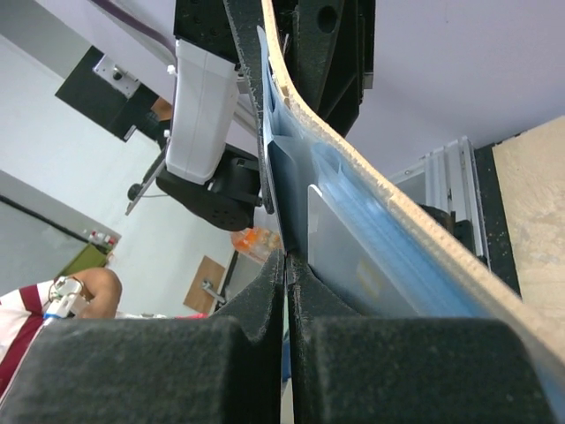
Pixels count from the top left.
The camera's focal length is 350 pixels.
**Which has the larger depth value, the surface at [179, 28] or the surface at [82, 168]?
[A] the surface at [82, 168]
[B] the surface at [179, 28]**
A

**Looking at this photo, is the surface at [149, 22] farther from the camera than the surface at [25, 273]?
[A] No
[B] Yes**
A

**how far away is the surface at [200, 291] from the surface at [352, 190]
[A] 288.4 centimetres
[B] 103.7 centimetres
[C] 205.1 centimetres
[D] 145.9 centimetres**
A

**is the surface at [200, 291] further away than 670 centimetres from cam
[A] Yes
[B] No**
B

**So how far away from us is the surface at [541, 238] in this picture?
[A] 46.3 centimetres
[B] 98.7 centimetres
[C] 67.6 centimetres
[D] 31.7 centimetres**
A

